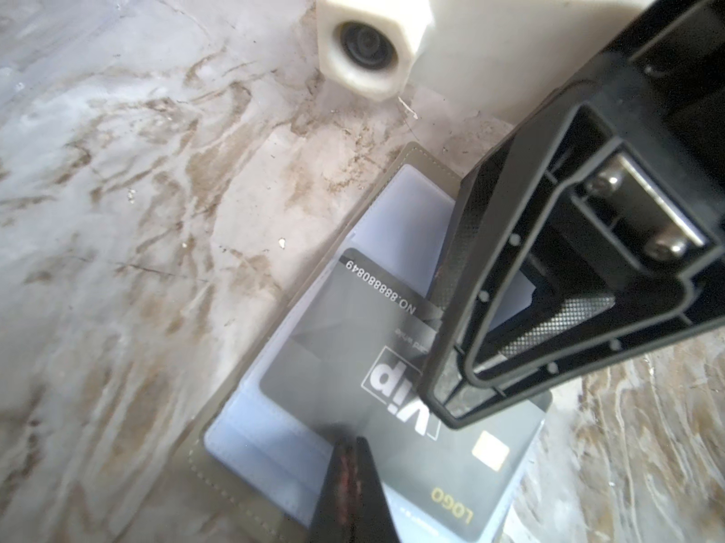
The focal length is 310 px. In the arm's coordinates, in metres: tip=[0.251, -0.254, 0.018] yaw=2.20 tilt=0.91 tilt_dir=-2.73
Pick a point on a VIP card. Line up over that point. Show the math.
VIP card: pixel (345, 357)
Going straight down, the gripper lands at: (344, 453)
Error right in the picture ≈ -0.003 m
Error up in the picture ≈ 0.028 m
Picture right, in the arm's axes = (cos(yaw), sin(yaw)) = (cos(2.20), sin(2.20)) = (-0.589, 0.808)
Picture up, in the arm's axes = (-sin(yaw), cos(yaw)) = (-0.808, -0.589)
Move = error right × picture right + error up × picture up = -0.003 × (-0.589, 0.808) + 0.028 × (-0.808, -0.589) = (-0.021, -0.019) m
Goal = tip + move = (0.251, -0.254) + (-0.021, -0.019) = (0.230, -0.273) m
Distance to move = √((-0.021)² + (-0.019)²) = 0.028 m
Lined up before moving (within 0.02 m)? 0.028 ≥ 0.02, so no
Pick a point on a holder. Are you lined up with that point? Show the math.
Holder: pixel (250, 450)
Going straight down, the gripper lands at: (344, 453)
Error right in the picture ≈ -0.030 m
Error up in the picture ≈ 0.002 m
Picture right, in the arm's axes = (cos(yaw), sin(yaw)) = (cos(2.20), sin(2.20)) = (-0.589, 0.808)
Picture up, in the arm's axes = (-sin(yaw), cos(yaw)) = (-0.808, -0.589)
Move = error right × picture right + error up × picture up = -0.030 × (-0.589, 0.808) + 0.002 × (-0.808, -0.589) = (0.016, -0.025) m
Goal = tip + move = (0.251, -0.254) + (0.016, -0.025) = (0.267, -0.279) m
Distance to move = √(0.016² + (-0.025)²) = 0.030 m
Lined up (within 0.02 m)? 0.030 ≥ 0.02, so no
